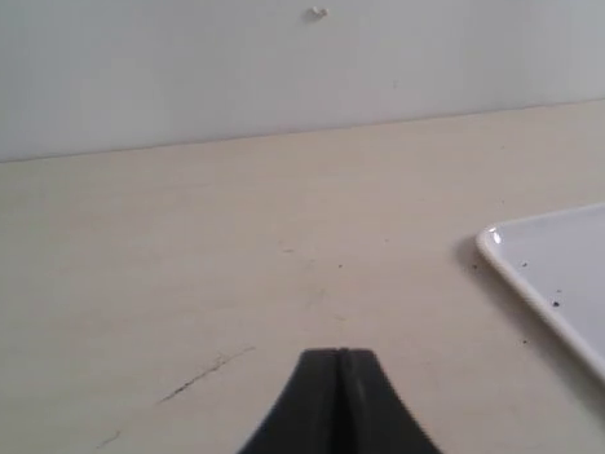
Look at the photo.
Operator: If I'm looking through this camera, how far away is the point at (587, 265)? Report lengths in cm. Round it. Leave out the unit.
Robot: 46
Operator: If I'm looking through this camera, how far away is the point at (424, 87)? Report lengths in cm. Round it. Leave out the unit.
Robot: 70
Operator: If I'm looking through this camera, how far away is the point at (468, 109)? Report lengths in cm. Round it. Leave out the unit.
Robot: 72
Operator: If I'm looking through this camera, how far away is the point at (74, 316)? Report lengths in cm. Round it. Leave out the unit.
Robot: 44
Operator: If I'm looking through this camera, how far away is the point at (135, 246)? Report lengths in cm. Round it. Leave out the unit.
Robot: 51
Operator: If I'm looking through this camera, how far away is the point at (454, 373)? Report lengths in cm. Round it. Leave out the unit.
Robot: 37
